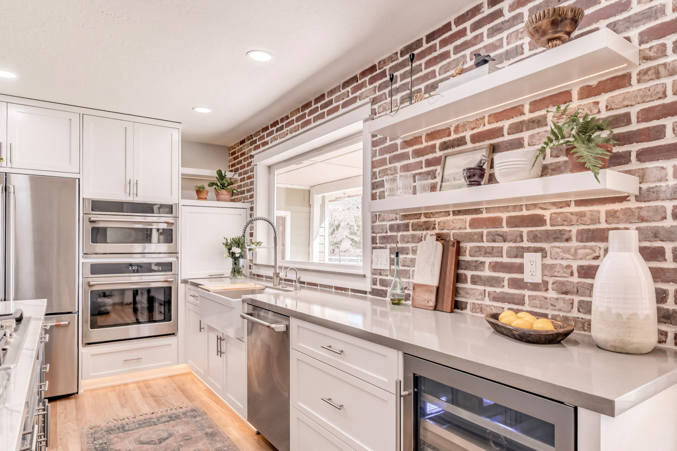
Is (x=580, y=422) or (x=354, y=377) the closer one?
(x=580, y=422)

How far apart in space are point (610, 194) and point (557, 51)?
520 mm

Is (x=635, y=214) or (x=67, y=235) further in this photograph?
(x=67, y=235)

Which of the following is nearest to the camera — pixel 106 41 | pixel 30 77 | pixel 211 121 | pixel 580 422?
pixel 580 422

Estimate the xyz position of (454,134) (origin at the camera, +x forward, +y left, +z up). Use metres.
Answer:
(2.18, -0.58, 0.45)

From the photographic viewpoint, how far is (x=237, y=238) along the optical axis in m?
4.24

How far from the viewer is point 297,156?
12.4 feet

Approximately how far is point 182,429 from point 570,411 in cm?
255

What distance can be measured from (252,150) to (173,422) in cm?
262

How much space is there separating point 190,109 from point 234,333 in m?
2.04

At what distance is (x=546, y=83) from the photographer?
1.65m

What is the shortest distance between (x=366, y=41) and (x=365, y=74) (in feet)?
1.05

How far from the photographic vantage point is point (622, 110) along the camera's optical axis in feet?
5.03

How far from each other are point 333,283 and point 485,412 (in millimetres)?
1836

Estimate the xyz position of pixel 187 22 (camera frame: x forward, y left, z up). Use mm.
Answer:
(2304, 796, 1058)

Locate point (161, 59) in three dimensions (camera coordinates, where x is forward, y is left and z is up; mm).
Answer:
(2749, 1118, 1039)

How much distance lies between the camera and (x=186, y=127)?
14.1 feet

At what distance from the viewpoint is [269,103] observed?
3.52m

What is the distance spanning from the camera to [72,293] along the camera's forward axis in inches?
137

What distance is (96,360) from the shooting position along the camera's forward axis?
11.8 feet

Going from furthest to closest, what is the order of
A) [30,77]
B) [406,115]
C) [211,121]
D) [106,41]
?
1. [211,121]
2. [30,77]
3. [106,41]
4. [406,115]

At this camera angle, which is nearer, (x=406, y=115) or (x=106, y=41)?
(x=406, y=115)

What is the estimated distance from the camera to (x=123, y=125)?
152 inches
